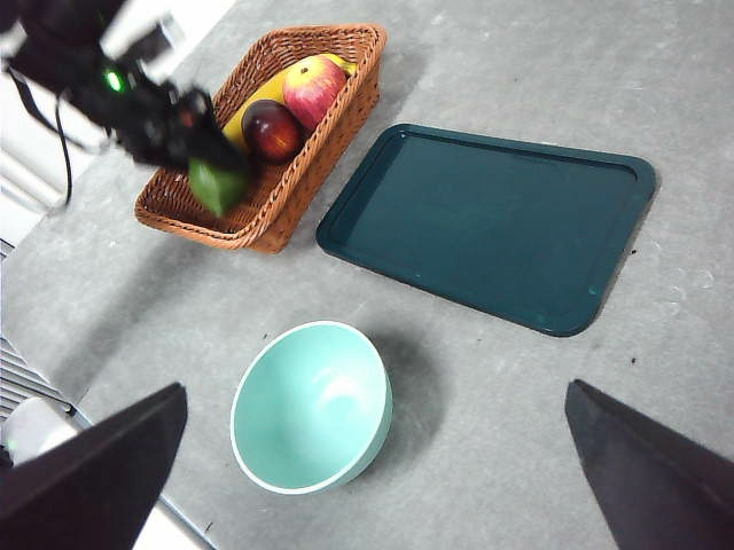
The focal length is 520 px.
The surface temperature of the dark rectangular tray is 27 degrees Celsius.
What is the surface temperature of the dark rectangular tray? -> 27 degrees Celsius
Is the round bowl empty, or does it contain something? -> The round bowl is empty.
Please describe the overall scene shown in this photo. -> A grey surface holds a wicker basket of fruit, a dark rectangular tray and a light teal bowl. A black robotic gripper reaches into the basket and is at a green object. Dark gripper fingers are also visible at the lower left and lower right edges of the view.
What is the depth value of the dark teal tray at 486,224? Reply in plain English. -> The depth of the dark teal tray at 486,224 is 436 millimeters.
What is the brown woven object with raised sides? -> It is a wicker basket.
